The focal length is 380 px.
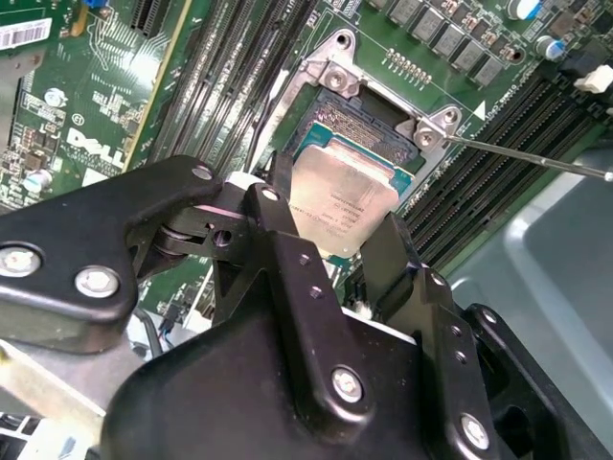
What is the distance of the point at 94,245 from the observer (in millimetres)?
67

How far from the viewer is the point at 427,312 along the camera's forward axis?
0.328ft

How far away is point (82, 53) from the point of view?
152 mm

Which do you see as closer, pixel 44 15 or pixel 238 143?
pixel 44 15

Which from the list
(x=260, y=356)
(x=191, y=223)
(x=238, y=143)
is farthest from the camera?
(x=238, y=143)

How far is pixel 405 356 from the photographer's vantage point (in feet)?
0.280

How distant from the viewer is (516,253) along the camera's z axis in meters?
0.183

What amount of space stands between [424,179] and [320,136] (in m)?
0.065

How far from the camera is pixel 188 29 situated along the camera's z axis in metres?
0.125

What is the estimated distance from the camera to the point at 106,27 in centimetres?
14.6

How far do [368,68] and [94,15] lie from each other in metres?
0.108

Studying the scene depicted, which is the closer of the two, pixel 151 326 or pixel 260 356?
pixel 260 356

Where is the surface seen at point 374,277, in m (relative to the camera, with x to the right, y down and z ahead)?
(0.026, 0.018, 0.143)

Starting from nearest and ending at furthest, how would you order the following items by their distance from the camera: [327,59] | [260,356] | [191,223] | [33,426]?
1. [260,356]
2. [191,223]
3. [327,59]
4. [33,426]

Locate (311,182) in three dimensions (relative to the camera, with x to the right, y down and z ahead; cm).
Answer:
(0.3, -1.7, 14.3)

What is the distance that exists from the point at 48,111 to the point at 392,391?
180 millimetres

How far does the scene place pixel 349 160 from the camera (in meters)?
0.140

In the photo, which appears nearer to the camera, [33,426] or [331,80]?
[331,80]

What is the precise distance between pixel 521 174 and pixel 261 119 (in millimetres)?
121

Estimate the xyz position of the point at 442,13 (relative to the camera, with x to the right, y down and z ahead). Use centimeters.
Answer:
(5.1, -7.9, 13.9)

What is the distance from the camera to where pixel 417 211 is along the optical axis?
186mm

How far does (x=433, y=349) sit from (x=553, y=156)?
131 millimetres
